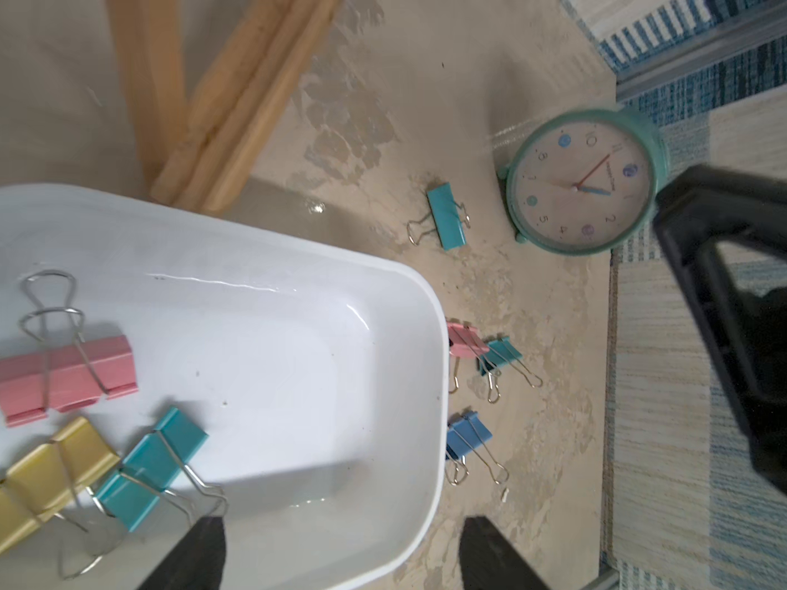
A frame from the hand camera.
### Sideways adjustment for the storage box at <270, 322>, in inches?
For the storage box at <270, 322>: 1.9 in left.

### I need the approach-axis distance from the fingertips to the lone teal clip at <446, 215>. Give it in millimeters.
Close to 260 mm.

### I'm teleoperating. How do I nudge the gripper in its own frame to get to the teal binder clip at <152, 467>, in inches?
Measured from the fingertips in the gripper's frame, the teal binder clip at <152, 467> lies 3.7 in left, 2.1 in down and 2.7 in forward.

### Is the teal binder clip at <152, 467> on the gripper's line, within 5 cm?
nope

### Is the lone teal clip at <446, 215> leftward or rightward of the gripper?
Easy: right.

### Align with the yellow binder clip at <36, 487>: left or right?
Pretty sure it's left.

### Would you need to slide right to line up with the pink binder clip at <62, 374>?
nope

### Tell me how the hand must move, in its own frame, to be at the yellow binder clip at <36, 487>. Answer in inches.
Move the gripper 5.1 in left, 1.5 in down and 1.8 in forward.

